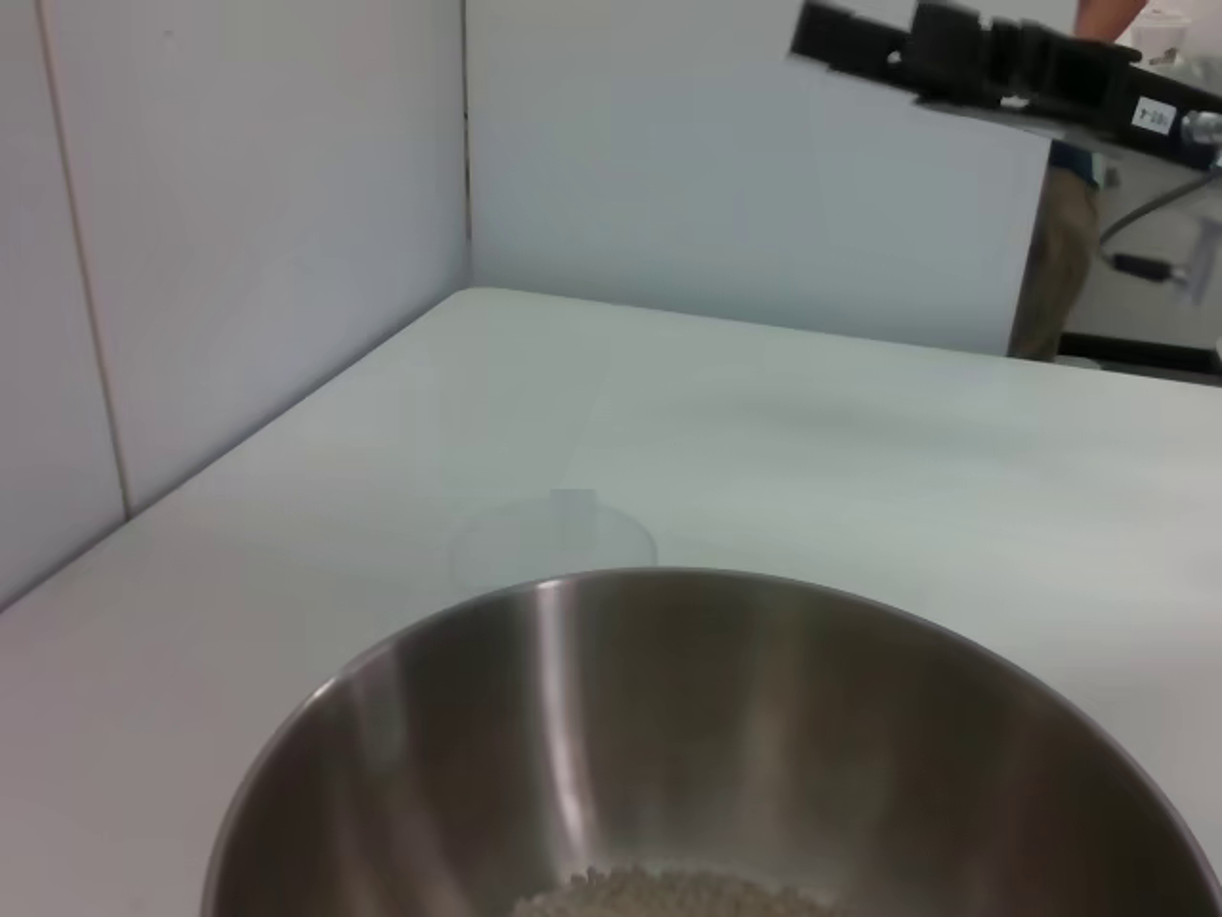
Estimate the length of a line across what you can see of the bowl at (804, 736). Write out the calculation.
Physical size: about 21.5 cm
Opposite edges: (270, 743), (1112, 743)
Size in the image = 1112 - 270 = 842 px
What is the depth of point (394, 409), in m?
0.67
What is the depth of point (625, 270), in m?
0.85
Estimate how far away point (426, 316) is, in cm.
81.2
